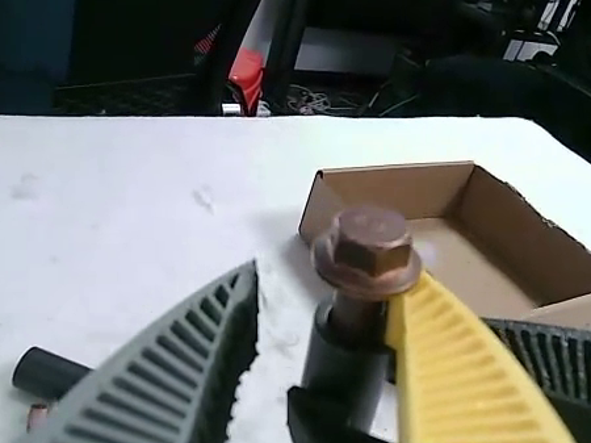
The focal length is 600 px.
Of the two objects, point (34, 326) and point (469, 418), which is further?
point (34, 326)

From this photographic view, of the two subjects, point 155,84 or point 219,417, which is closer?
point 219,417

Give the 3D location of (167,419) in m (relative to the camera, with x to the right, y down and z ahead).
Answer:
(-0.018, 0.028, 0.088)

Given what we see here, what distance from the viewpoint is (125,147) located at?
16.33 inches

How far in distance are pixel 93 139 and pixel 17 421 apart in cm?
22.0

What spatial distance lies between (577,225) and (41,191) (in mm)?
442

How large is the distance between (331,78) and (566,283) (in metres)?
1.84

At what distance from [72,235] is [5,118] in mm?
128

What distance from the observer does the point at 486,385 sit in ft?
0.28

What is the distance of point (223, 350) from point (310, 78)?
2072 millimetres

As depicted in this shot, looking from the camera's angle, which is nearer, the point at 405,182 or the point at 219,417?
the point at 219,417

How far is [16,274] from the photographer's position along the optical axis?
0.30m

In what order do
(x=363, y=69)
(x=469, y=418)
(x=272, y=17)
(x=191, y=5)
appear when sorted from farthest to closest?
(x=363, y=69)
(x=272, y=17)
(x=191, y=5)
(x=469, y=418)

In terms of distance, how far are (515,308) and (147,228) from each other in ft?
0.80

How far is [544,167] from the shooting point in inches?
24.64

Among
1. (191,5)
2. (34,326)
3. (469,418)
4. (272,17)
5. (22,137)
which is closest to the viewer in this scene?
(469,418)

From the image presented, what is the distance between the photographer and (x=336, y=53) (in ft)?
6.91

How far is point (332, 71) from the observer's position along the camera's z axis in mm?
2139

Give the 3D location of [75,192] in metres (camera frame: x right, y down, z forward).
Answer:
(-0.134, -0.018, 0.361)

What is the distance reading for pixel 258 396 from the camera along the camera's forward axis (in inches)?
11.30

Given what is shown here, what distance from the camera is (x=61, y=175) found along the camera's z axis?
0.37 meters

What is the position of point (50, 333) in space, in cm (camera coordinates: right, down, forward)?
(-11.3, 5.1, 27.8)

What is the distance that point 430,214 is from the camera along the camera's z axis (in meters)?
0.46
